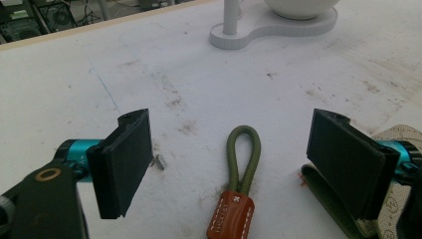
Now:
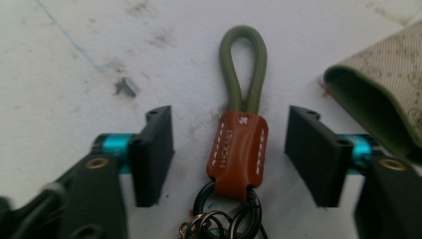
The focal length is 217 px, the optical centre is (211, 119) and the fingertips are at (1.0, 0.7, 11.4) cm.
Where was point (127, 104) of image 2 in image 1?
[157, 174]
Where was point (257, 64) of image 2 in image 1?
[253, 154]
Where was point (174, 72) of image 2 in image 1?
[193, 154]
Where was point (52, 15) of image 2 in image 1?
[116, 103]
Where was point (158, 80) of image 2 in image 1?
[181, 159]
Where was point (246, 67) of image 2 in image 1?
[245, 156]
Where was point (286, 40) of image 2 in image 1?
[277, 137]
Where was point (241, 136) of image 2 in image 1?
[233, 210]
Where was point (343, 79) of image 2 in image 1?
[316, 174]
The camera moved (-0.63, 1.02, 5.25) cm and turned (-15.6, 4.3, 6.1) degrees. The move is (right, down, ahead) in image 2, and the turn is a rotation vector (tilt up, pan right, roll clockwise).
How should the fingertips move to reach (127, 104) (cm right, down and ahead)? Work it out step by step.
Match in image 1: (157, 174)
Lens distortion: small
Corrected for the turn = (157, 174) rotated by (15.6, -4.3, -6.1) degrees = (144, 121)
Disparity in x = 144 - 127 = 17 px
Pixels from centre = 144 - 211 = -67 px
Depth = (focal length * move right - pixels from centre * move ahead) / disparity = (217 * (-0.63) - (-67) * 5.25) / 17 = (-136.71 - (-351.75)) / 17 = 215.04 / 17 = 12.6 cm
Right of the camera = (x - centre x) * depth / focal length = (127 - 211) * 12.6 / 217 = -4.9 cm
Down from the camera = (y - centre y) * depth / focal length = (104 - 119) * 12.6 / 217 = -0.9 cm
From the fingertips = (right, down, depth) - fingertips = (-4.9, -0.9, 12.6) - (1.0, 0.7, 11.4) = (-5.9, -1.6, 1.2) cm
Between the fingers? no
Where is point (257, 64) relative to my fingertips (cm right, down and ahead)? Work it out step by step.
Match in image 1: (253, 154)
Lens distortion: small
Corrected for the turn = (253, 154) rotated by (15.6, -4.3, -6.1) degrees = (236, 91)
Disparity in y = 91 - 64 = 27 px
Pixels from centre = 91 - 119 = -28 px
Depth = (focal length * move down - pixels from centre * move ahead) / disparity = (217 * 1.02 - (-28) * 5.25) / 27 = (221.34 - (-147)) / 27 = 368.34 / 27 = 13.6 cm
Right of the camera = (x - centre x) * depth / focal length = (257 - 211) * 13.6 / 217 = 2.9 cm
Down from the camera = (y - centre y) * depth / focal length = (64 - 119) * 13.6 / 217 = -3.4 cm
From the fingertips = (right, down, depth) - fingertips = (2.9, -3.4, 13.6) - (1.0, 0.7, 11.4) = (1.9, -4.1, 2.2) cm
Between the fingers? no
